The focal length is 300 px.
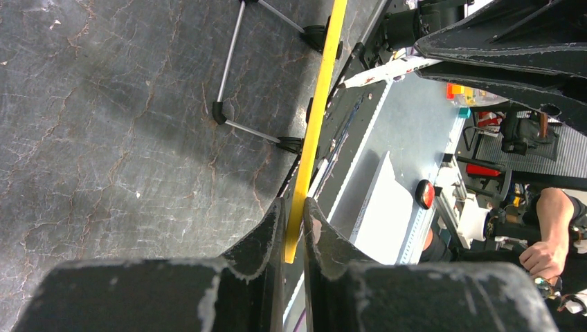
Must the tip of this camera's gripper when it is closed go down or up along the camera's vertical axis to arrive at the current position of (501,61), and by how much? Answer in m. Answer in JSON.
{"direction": "up", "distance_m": 0.077}

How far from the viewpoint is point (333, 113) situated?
0.484 meters

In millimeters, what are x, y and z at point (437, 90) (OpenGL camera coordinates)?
(369, 203, -786)

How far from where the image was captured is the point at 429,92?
752 mm

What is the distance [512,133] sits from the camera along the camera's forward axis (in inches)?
131.95

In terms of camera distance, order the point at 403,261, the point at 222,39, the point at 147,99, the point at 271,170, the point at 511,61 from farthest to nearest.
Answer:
the point at 403,261, the point at 271,170, the point at 222,39, the point at 147,99, the point at 511,61

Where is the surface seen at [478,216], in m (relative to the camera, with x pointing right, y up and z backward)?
(0.599, -0.163, -0.986)

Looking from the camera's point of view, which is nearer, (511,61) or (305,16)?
(511,61)

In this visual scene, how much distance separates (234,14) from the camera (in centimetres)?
33.4

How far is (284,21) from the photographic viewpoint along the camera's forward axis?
38.7cm

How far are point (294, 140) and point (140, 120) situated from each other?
0.201 m

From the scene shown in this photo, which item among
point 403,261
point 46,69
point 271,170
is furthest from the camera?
point 403,261

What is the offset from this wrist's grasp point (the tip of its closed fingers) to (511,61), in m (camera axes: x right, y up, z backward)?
(0.118, 0.075, -0.011)

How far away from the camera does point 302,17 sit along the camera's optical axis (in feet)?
1.337

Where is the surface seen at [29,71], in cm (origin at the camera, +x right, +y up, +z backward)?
(-19.8, 7.0, -21.9)

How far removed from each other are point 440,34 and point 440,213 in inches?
32.62

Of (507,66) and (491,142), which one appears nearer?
(507,66)

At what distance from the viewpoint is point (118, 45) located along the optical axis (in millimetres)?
257

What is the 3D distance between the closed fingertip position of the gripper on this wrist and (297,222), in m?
0.040

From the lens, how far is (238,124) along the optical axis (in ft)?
1.161

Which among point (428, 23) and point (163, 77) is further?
point (428, 23)

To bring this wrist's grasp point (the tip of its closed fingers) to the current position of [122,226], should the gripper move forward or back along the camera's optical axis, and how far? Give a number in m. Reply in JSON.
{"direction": "forward", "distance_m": 0.128}

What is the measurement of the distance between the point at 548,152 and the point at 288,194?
3866 mm

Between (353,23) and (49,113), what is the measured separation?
0.435 m

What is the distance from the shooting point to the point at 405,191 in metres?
0.666

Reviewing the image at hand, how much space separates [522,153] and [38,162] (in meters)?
4.158

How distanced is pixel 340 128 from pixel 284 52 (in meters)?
0.163
